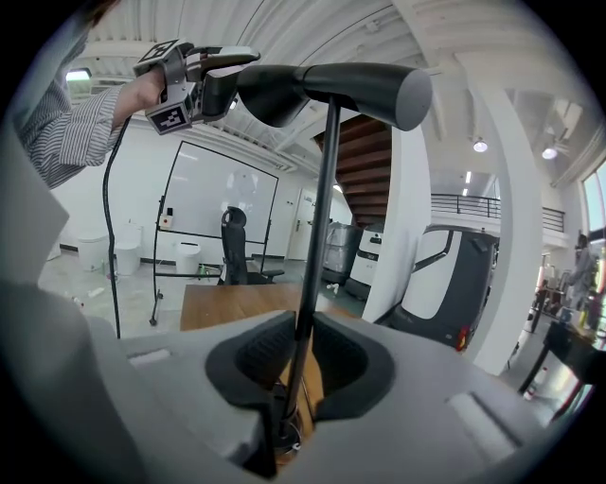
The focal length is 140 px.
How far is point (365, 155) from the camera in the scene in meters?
2.006

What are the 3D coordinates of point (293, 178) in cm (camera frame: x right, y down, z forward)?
(-30.4, -176.2, 371.5)

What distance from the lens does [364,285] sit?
5.961 ft

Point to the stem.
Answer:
[317, 218]

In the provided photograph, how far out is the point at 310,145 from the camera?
2308 mm

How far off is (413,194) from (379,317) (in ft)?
4.557

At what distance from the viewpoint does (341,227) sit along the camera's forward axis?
8.042ft

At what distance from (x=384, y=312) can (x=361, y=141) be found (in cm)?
234.6

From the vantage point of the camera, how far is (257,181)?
1654mm

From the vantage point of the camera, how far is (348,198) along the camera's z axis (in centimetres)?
299.5

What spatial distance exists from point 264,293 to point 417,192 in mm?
2071

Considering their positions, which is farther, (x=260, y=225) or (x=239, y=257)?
(x=260, y=225)

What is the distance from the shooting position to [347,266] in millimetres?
2370

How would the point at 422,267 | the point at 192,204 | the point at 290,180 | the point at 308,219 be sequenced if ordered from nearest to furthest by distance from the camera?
1. the point at 422,267
2. the point at 192,204
3. the point at 290,180
4. the point at 308,219

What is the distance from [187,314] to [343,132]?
2.574 metres

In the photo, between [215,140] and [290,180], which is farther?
[290,180]

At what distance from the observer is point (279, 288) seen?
714mm

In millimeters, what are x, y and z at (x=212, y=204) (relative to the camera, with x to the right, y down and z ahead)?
(-1006, -414, 1387)
